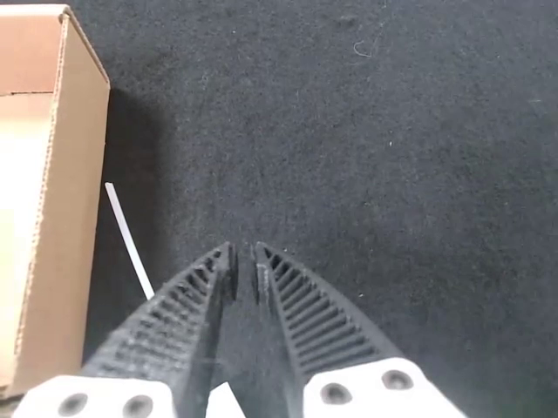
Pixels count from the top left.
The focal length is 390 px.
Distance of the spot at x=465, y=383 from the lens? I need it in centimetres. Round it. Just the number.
16

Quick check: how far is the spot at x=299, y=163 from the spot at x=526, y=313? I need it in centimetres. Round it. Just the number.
12

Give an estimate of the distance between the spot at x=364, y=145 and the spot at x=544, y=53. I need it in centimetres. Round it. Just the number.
13

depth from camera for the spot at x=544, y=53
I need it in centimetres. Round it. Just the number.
23

